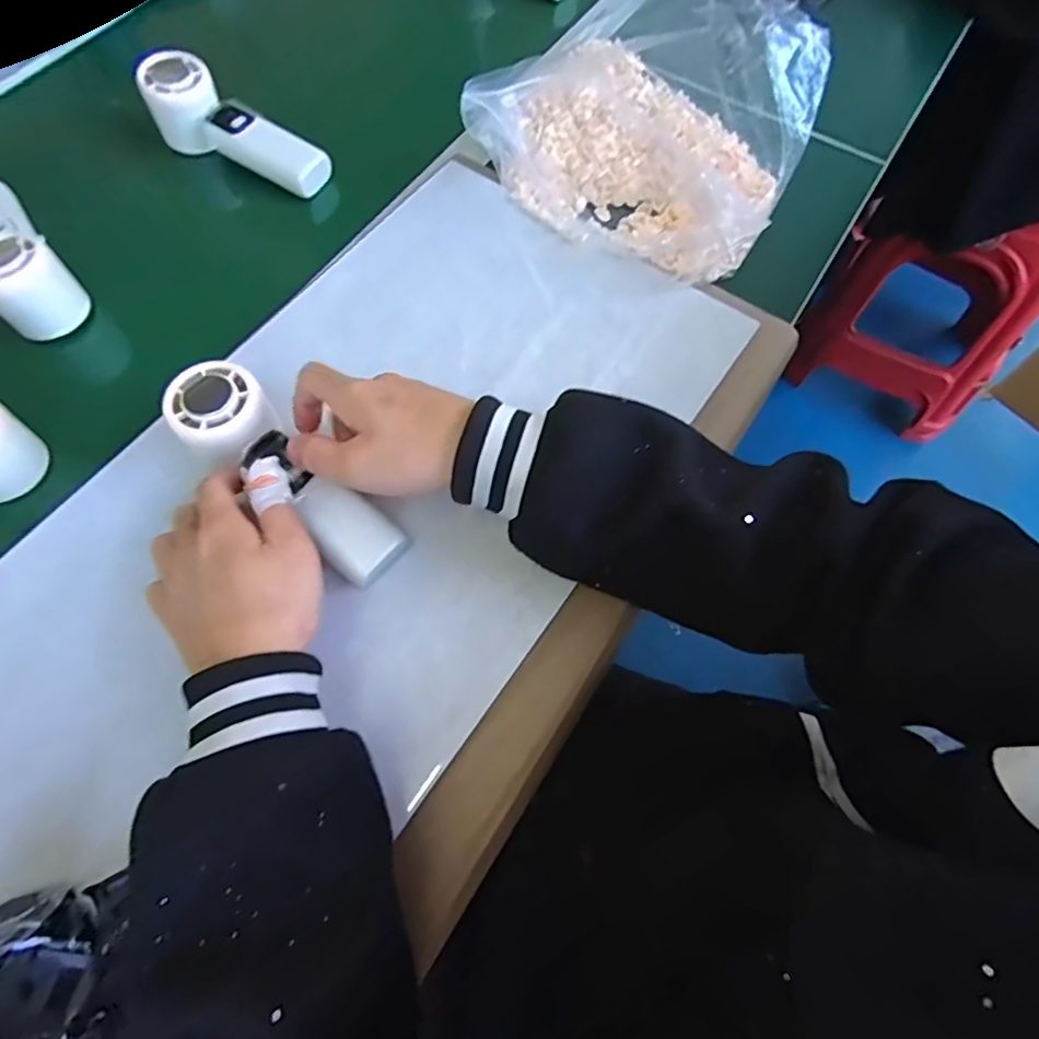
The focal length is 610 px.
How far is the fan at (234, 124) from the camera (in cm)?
52.0
